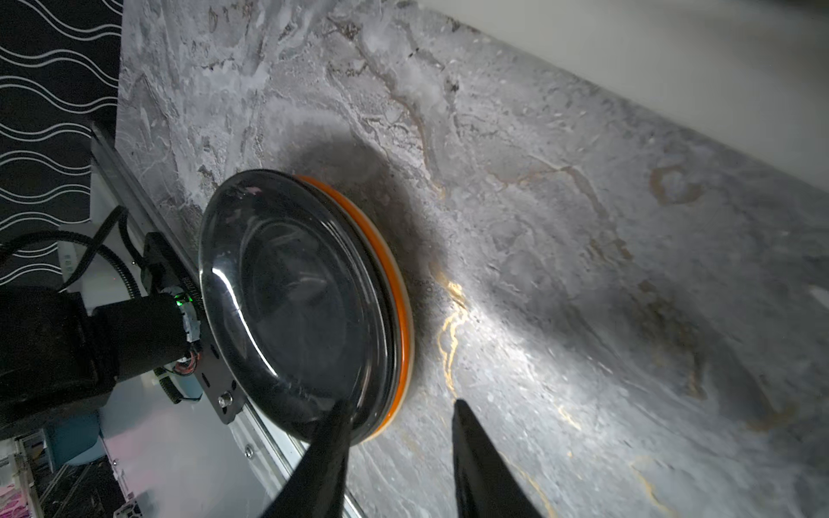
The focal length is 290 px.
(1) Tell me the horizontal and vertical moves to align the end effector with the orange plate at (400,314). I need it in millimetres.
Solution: right 2 mm, up 3 mm
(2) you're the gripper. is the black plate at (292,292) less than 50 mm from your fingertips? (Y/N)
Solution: N
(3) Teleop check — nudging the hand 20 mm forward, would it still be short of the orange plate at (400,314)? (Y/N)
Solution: Y
